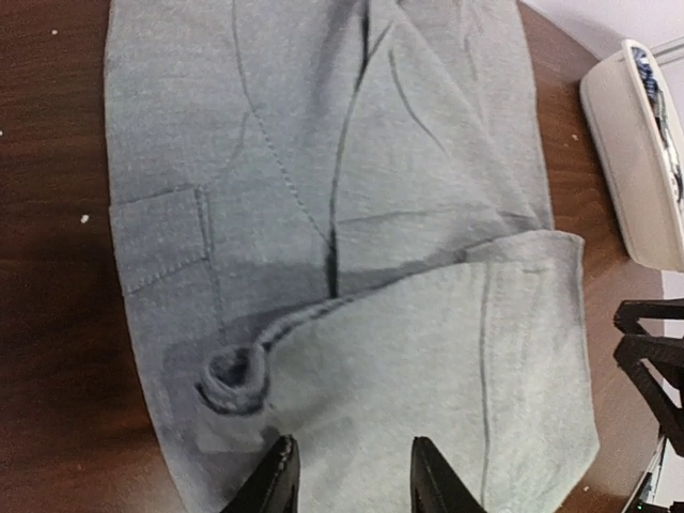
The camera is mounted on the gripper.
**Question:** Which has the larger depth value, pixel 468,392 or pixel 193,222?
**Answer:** pixel 468,392

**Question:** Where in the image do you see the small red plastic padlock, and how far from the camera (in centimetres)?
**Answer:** I can't find the small red plastic padlock in this picture.

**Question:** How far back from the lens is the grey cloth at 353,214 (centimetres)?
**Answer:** approximately 13.2 centimeters

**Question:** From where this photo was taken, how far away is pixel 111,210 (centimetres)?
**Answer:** approximately 9.5 centimeters

